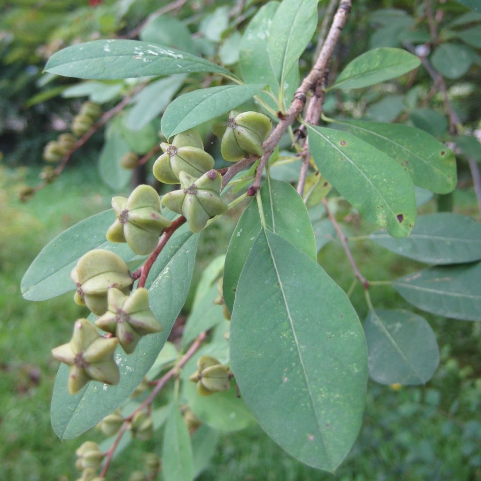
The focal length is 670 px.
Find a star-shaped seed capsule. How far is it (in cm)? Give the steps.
Pixel: (88, 356)
Opposite edges: (75, 321), (97, 380)
Size in the image = sqrt((97 - 75)^2 + (380 - 321)^2) = 63 px
True size ≈ 1.3 cm
Distance from the camera = focal length * true size / size in the image = 670 * 1.3 / 63 = 13.8 cm
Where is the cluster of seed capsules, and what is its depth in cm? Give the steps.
Pixel: (142, 238)
Opposite edges: (71, 392), (233, 115)
Size in the image = sqrt((233 - 71)^2 + (392 - 115)^2) = 321 px
True size ≈ 6.9 cm
Distance from the camera = focal length * true size / size in the image = 670 * 6.9 / 321 = 14.4 cm
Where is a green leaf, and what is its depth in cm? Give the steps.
Pixel: (299, 353)
Opposite edges: (266, 229), (329, 470)
Size in the image = sqrt((329 - 266)^2 + (470 - 229)^2) = 249 px
True size ≈ 5.4 cm
Distance from the camera = focal length * true size / size in the image = 670 * 5.4 / 249 = 14.5 cm
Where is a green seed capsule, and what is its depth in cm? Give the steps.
Pixel: (197, 199)
Opposite edges: (174, 212), (221, 184)
Size in the image = sqrt((221 - 174)^2 + (212 - 184)^2) = 55 px
True size ≈ 1.2 cm
Distance from the camera = focal length * true size / size in the image = 670 * 1.2 / 55 = 14.6 cm
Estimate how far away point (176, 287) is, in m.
0.16
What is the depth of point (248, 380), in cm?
14.5
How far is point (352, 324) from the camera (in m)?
0.15
